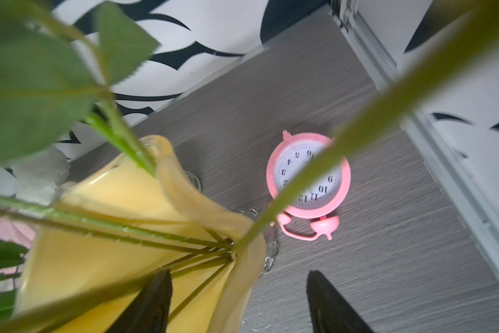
[request] By how much should the gripper move forward to bring its tips level with the yellow vase at (73, 264) (centimetres)? Roughly is fine. Leave out the unit.
[reply] 2
[request] What's the left-right separation from the fingertips to the yellow vase at (73, 264) (centimetres)? Roughly is fine.
[reply] 11 left
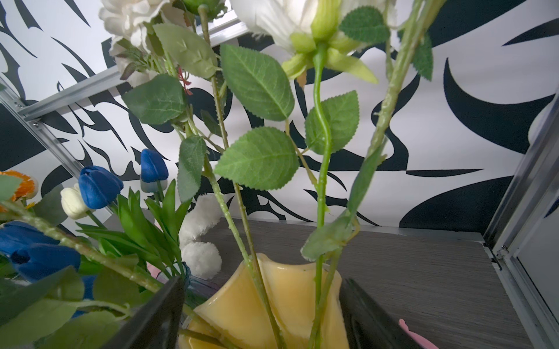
[request] By how much should the gripper move forward to bring its tips level with the yellow vase at (233, 310) (centimetres)? Roughly is fine. Leave out the unit.
[reply] 4
[request] What's the left-right separation from the fingertips to the yellow vase at (233, 310) (centimetres)? Roughly is fine.
[reply] 3 left
